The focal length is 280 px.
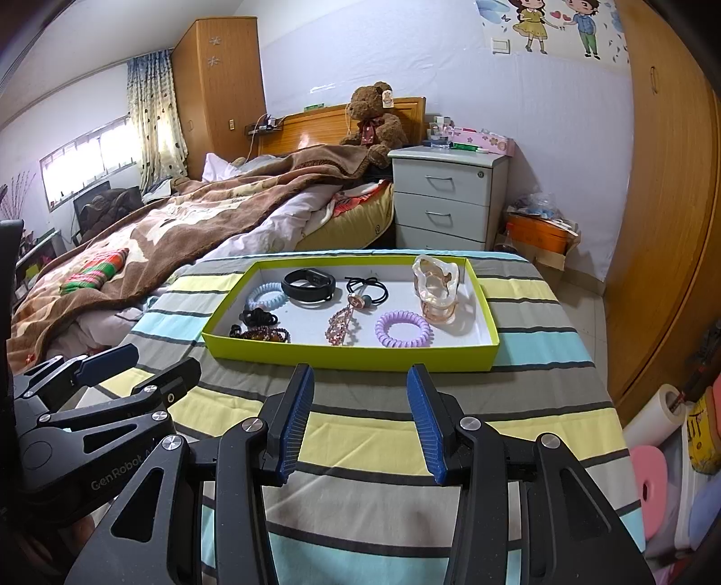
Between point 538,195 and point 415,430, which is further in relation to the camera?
point 538,195

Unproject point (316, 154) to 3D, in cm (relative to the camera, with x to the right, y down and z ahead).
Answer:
(-18.3, -64.9, 108.2)

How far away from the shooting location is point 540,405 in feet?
0.599

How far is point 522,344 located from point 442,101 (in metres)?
1.382

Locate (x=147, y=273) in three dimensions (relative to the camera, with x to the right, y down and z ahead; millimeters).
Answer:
(-528, -73, 547)

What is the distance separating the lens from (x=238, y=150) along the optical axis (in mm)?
1826

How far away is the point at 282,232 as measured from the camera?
0.719m

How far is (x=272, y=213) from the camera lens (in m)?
0.763

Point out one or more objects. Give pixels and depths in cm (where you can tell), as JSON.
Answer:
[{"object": "purple coil tie", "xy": [403, 329]}, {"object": "green tray", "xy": [352, 358], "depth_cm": 22.6}]

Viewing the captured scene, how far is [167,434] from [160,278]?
1.988 ft

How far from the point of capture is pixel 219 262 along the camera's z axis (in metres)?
0.448

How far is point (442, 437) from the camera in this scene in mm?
72

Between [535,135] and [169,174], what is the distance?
2888 mm

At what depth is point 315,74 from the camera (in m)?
1.414

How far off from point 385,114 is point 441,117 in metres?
0.312

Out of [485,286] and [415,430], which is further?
[485,286]

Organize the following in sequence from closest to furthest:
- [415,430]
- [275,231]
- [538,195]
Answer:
[415,430] < [275,231] < [538,195]

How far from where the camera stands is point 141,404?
9.1cm
